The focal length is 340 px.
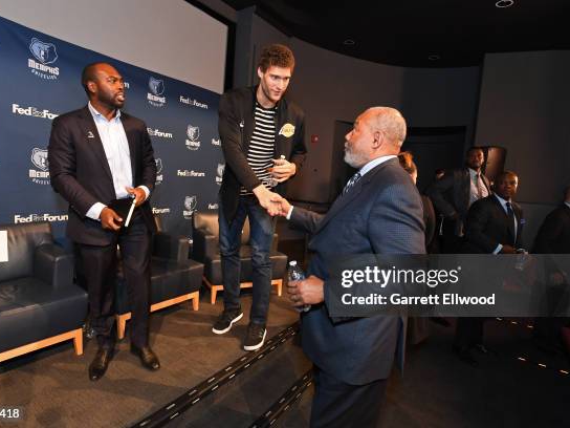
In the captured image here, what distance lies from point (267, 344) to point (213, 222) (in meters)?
1.71

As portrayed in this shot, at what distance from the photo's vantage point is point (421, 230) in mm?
1164

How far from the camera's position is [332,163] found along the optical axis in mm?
7985

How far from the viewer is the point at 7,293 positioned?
2133mm

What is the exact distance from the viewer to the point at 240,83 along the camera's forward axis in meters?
5.25

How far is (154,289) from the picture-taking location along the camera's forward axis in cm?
277

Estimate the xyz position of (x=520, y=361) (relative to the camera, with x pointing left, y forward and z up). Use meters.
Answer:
(-1.95, 2.95, -1.23)

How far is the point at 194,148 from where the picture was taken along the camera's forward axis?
4.55 metres

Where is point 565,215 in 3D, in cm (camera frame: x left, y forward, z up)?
(-238, 302, -1)

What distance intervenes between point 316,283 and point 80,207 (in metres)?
1.39

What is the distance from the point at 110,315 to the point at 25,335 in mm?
462

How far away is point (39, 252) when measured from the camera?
243 cm

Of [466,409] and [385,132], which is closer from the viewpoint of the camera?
[385,132]

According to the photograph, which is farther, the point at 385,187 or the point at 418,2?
the point at 418,2

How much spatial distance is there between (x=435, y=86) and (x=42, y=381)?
28.5ft

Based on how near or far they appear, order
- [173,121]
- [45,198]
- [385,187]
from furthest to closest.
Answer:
[173,121]
[45,198]
[385,187]

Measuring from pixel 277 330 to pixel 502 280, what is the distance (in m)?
2.02

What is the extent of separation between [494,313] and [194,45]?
465 centimetres

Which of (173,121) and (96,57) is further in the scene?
(173,121)

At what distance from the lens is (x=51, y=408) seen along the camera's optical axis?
1.72 meters

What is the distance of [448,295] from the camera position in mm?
1900

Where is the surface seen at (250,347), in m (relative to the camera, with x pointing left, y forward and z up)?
(0.24, 2.44, -0.95)

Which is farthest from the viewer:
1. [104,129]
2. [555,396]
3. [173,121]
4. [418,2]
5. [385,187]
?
[418,2]
